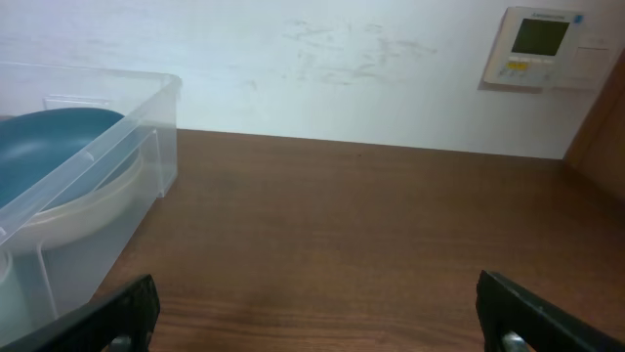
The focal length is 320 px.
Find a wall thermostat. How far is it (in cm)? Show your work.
Location: (539, 34)
Endpoints: (495, 44), (575, 51)
Span in pixels = √((575 − 495)² + (51 − 44)²) = 80 px
True span ≈ 14.2 cm
Depth = focal length × true span / span in pixels = 320 × 14.2 / 80 = 56.8 cm
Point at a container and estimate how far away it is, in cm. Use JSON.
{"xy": [68, 229], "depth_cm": 23.4}
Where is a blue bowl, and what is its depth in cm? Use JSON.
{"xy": [44, 136], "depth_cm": 39.4}
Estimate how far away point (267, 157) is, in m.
0.54
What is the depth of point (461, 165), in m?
0.58
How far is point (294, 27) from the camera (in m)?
0.54
